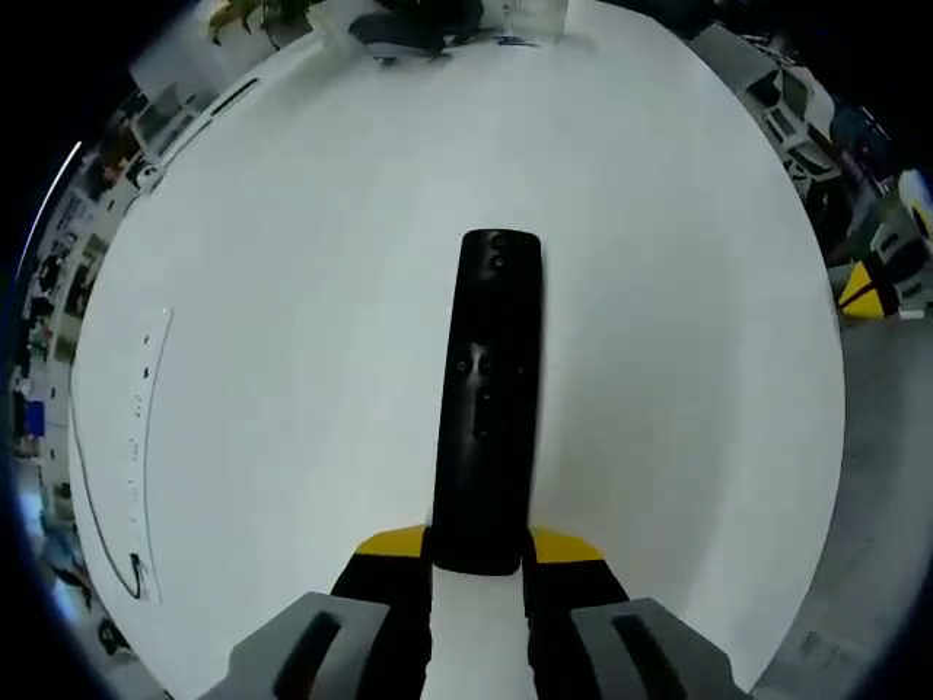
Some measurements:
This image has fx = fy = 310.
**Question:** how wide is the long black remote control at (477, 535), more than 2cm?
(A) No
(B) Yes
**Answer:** B

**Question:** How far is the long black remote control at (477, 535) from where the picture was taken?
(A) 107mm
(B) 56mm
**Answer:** A

